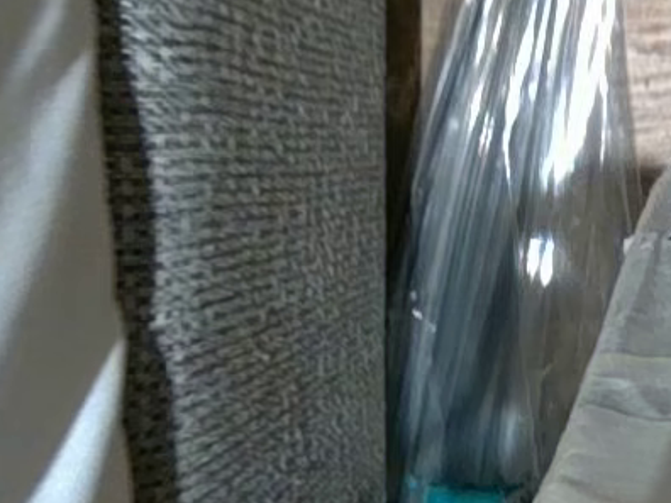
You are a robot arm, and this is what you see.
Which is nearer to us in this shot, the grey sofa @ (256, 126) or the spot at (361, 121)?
the grey sofa @ (256, 126)

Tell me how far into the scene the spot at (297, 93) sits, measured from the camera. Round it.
35cm

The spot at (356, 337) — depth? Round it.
42cm

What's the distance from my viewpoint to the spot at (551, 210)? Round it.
52cm

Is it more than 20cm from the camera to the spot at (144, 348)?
yes

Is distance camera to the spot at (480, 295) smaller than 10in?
no

